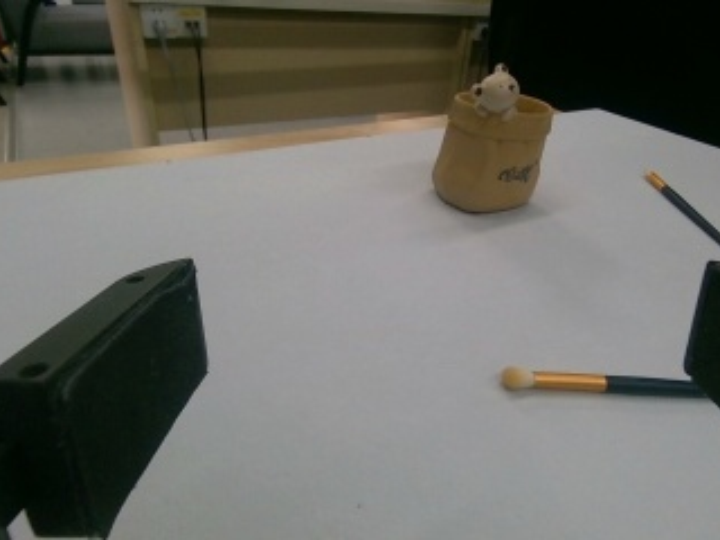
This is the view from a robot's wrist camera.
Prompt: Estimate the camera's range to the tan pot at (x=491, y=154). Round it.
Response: Roughly 35 centimeters.

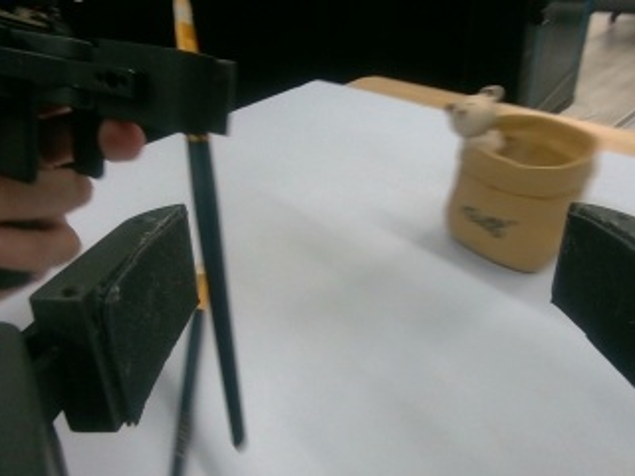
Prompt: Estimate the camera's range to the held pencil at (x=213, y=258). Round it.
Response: Roughly 14 centimeters.

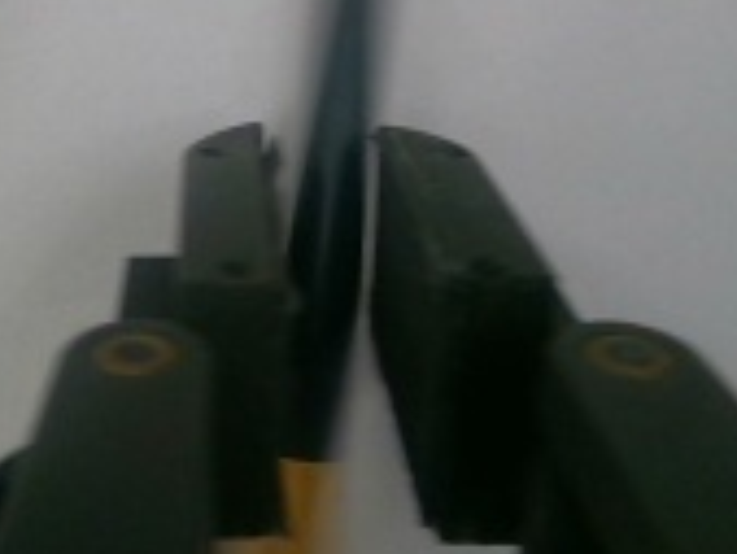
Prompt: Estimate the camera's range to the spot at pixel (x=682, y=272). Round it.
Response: Roughly 12 centimeters.

